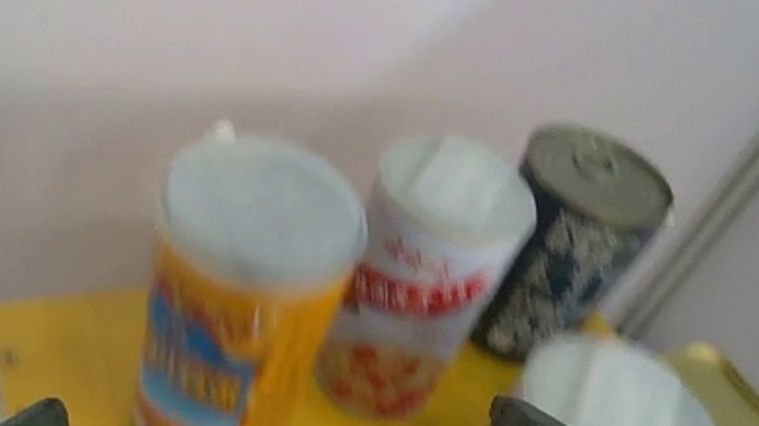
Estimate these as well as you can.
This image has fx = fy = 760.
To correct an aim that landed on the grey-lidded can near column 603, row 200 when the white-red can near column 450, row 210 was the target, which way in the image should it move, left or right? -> Left
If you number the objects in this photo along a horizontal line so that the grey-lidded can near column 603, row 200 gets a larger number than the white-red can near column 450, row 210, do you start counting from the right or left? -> Left
